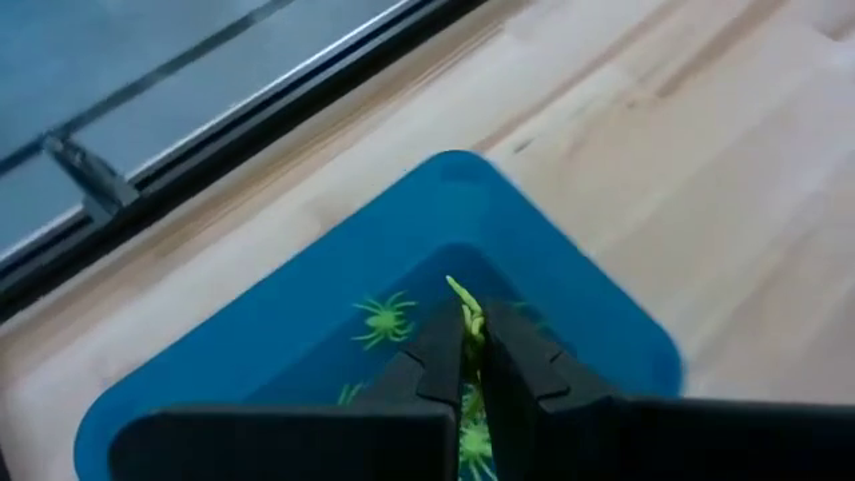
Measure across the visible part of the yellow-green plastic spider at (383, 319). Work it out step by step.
Actual size ≈ 1.9 cm
Edge pixels: (380, 303), (389, 340)
Apparent size = sqrt((389 - 380)^2 + (340 - 303)^2) = 38 px
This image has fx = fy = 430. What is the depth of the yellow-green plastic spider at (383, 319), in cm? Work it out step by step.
Depth = focal length * actual size / apparent size = 430 * 1.9 / 38 = 21.5 cm
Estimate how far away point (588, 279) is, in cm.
16.6
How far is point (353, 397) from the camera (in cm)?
20.4
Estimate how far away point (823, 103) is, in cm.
25.4
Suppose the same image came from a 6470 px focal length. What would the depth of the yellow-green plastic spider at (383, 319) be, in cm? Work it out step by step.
Depth = focal length * actual size / apparent size = 6470 * 1.9 / 38 = 323.5 cm
